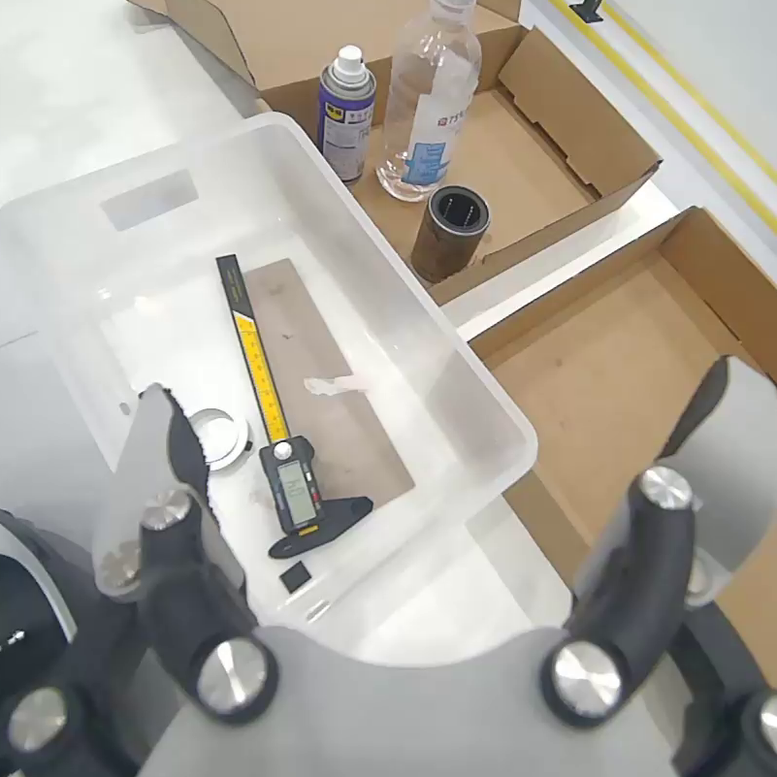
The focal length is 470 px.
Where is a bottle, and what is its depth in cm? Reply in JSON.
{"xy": [435, 76], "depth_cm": 32.5}
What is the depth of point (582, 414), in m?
0.397
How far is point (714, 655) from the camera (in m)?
0.075
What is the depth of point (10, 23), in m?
0.420
